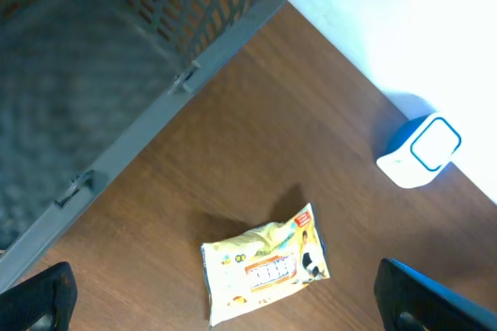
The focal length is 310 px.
[request] How far must the jaws travel forward to reach the level of the basket @ (62, 76)? Answer in a sentence.
[reply] In the gripper's forward direction, the gap from the tips to the basket @ (62, 76) measures 37 cm.
[request] I need to point straight at the basket @ (62, 76). How much left/right, how much up/down? Answer in a sentence.
[reply] Lining the jaws up with the basket @ (62, 76) requires a translation of 23 cm to the left and 0 cm up.
